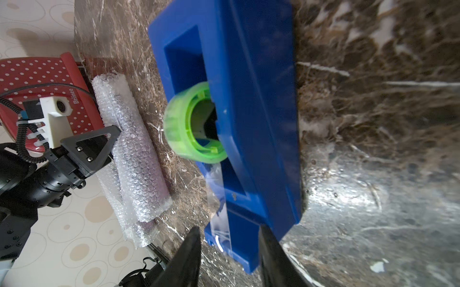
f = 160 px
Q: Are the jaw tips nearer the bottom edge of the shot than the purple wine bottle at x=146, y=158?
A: Yes.
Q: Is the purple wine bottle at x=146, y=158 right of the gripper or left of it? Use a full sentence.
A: To line up with the purple wine bottle, the gripper must shift left.
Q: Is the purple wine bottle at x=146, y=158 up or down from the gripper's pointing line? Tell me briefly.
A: Shift down.
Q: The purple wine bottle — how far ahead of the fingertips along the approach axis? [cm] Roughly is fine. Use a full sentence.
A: The forward offset of the purple wine bottle from the gripper's fingertips along the gripper's axis is 19cm.
